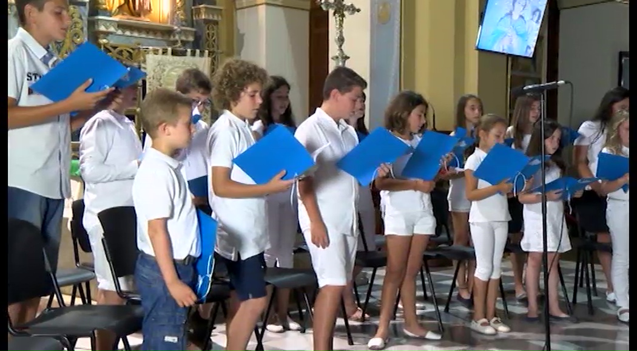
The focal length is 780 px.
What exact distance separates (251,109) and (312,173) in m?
0.31

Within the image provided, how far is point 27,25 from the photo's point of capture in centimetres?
210

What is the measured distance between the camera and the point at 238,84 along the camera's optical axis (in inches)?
107

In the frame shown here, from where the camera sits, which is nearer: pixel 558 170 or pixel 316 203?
pixel 316 203

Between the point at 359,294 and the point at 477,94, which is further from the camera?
the point at 477,94

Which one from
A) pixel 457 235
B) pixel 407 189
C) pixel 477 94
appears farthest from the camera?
pixel 477 94

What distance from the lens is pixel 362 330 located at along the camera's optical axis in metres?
3.90

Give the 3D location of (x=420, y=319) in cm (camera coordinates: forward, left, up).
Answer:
(421, -56, -78)

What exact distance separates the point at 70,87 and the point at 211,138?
0.73m

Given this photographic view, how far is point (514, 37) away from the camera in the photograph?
6926 mm

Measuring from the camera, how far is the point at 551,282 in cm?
423

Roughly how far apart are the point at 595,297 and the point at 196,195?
7.99 feet

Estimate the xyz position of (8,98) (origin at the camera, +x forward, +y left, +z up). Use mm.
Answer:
(1990, 796, 198)

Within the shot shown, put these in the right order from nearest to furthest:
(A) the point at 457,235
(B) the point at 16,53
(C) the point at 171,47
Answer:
(B) the point at 16,53
(A) the point at 457,235
(C) the point at 171,47

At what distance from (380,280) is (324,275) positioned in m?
2.46

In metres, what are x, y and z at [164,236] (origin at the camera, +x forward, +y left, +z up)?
(2.29, 0.45, -0.18)

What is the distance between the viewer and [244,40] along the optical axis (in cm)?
837

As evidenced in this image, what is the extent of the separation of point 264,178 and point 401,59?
3963 millimetres

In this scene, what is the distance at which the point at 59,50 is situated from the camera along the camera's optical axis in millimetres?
6980

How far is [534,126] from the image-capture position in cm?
414

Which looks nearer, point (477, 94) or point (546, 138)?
point (546, 138)

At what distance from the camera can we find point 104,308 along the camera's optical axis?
2.53m

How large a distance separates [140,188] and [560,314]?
106 inches
